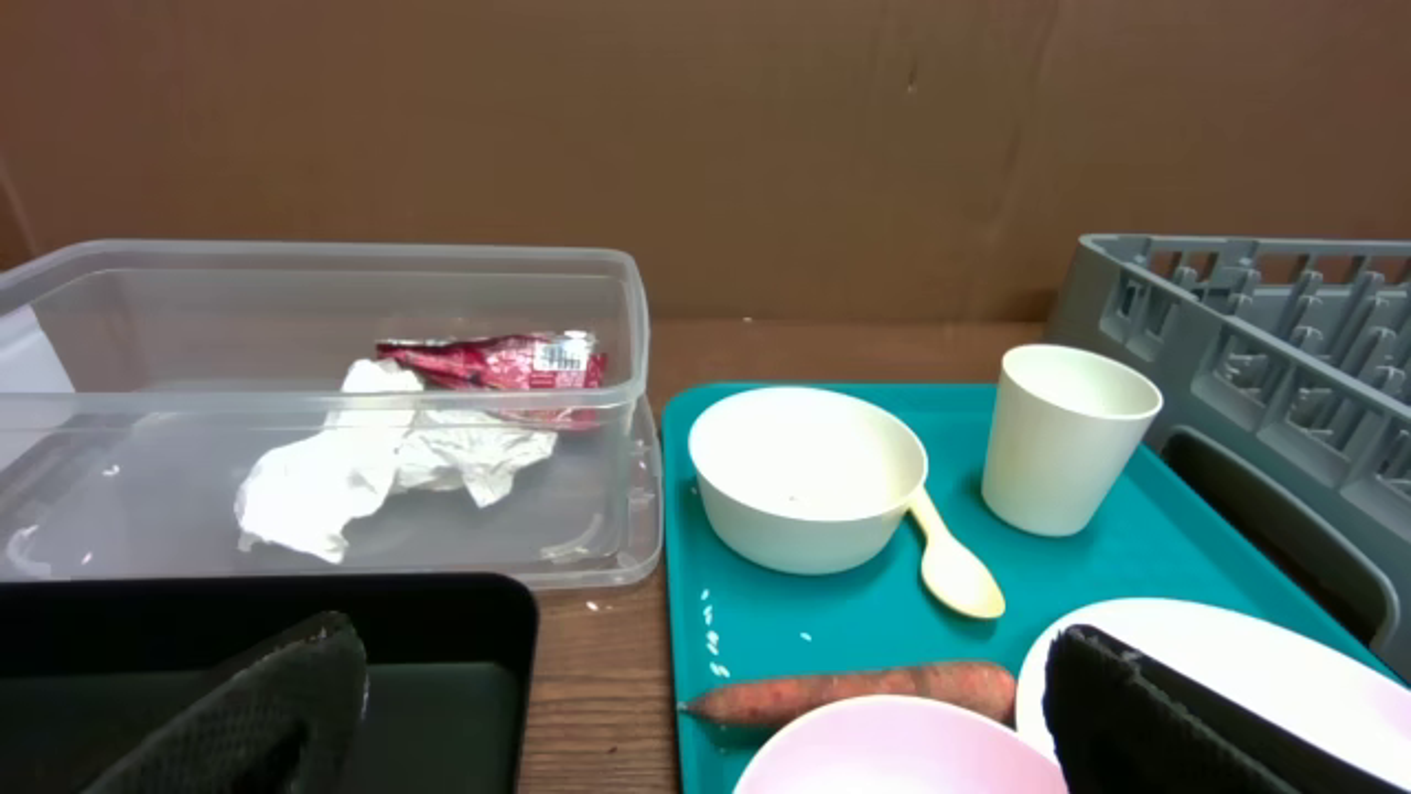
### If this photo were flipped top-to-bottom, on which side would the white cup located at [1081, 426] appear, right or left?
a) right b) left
a

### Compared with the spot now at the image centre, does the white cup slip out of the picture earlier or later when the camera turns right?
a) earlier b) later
b

